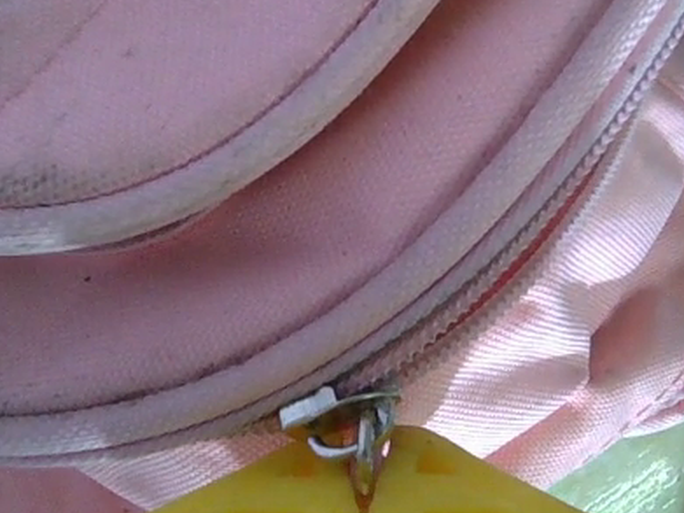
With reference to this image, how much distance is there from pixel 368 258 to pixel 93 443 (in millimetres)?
36

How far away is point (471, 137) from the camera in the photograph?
0.076 metres

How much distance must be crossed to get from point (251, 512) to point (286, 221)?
0.031 m

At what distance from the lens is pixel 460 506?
2.87 inches

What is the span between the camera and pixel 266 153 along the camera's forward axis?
7.2 centimetres

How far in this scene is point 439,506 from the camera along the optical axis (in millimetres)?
73

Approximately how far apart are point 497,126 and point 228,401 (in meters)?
0.042

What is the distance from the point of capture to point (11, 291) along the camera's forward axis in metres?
0.080

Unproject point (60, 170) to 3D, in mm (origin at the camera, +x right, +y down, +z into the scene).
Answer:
(-30, -9, 73)

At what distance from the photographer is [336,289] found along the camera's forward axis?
7.7cm

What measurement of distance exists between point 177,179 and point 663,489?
206 millimetres

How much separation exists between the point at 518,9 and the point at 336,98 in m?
0.024

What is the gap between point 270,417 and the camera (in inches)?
3.15

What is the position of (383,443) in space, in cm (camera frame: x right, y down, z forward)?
(0.5, 2.2, 8.4)

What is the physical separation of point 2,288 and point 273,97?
39 mm

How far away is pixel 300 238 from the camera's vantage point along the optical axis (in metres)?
0.079

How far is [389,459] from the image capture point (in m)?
0.083

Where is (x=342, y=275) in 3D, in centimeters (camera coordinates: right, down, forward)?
(0.0, 0.2, 7.7)

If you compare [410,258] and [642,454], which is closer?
[410,258]

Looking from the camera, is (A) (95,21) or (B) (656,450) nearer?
(A) (95,21)

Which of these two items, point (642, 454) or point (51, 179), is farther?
point (642, 454)
